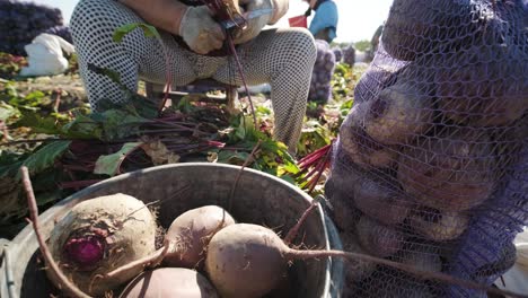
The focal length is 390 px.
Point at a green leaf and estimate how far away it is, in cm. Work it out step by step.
Pixel: (45, 156)
Endpoints: (17, 175), (70, 141)
Apparent span = sqrt((70 - 17)^2 + (175 - 141)^2) = 63 px
Real span: about 11.0 cm
Distance from the camera = focal length * real span / apparent span = 390 * 11.0 / 63 = 68.1 cm
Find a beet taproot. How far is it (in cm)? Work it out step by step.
Pixel: (449, 169)
Endpoints: (397, 176), (495, 163)
Apparent span = sqrt((495 - 397)^2 + (176 - 163)^2) = 99 px
Real span: about 13.6 cm
Distance from the camera = focal length * real span / apparent span = 390 * 13.6 / 99 = 53.6 cm
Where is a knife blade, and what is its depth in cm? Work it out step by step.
Pixel: (245, 18)
Endpoints: (220, 25), (272, 8)
Apparent span = sqrt((272 - 220)^2 + (25 - 8)^2) = 55 px
Real span: about 12.2 cm
Distance from the camera = focal length * real span / apparent span = 390 * 12.2 / 55 = 86.5 cm
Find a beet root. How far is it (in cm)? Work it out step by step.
Pixel: (194, 235)
Endpoints: (167, 264), (219, 207)
Apparent span = sqrt((219 - 167)^2 + (264 - 207)^2) = 77 px
Real span: about 10.5 cm
Distance from the camera = focal length * real span / apparent span = 390 * 10.5 / 77 = 53.2 cm
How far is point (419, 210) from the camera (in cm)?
56.7
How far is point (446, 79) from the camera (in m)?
0.523
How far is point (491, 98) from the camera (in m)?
0.504
